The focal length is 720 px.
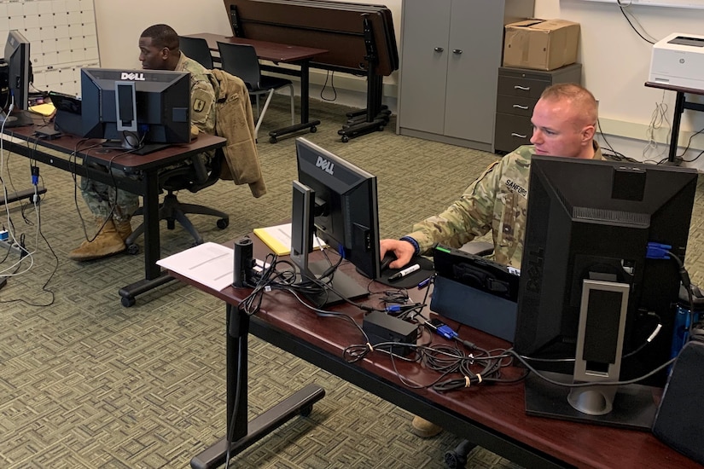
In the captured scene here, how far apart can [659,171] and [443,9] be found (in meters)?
4.52

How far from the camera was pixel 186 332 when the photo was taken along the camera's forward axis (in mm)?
3072

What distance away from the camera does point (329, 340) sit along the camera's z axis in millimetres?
1727

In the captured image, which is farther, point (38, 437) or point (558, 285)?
point (38, 437)

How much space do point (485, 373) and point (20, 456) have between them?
1609 mm

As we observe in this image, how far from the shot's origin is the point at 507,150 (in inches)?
219

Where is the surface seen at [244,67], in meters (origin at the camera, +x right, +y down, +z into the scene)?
(-0.83, -1.29, 5.62)

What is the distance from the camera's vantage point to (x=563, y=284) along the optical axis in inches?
55.6

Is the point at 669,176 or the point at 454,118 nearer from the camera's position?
the point at 669,176

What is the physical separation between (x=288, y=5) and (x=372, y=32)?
0.95m

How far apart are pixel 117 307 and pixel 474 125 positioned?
3.37 m

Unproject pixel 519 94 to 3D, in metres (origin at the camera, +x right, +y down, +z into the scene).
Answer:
(1.23, -1.03, 5.33)

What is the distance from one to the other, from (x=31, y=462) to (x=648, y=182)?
79.2 inches

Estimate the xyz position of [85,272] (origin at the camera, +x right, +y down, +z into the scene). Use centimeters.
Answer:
(-132, 19, 358)

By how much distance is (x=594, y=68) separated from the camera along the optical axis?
5.41 m

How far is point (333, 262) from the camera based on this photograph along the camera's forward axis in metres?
2.13

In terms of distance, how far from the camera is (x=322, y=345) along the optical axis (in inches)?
68.4

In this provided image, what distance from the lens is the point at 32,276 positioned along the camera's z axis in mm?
3523

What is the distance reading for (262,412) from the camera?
2.56m

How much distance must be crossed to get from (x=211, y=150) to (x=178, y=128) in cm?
24

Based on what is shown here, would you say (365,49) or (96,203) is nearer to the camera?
(96,203)

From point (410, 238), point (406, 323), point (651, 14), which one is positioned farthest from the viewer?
point (651, 14)

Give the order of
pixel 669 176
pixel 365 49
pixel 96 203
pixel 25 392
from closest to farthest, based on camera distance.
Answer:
pixel 669 176 → pixel 25 392 → pixel 96 203 → pixel 365 49
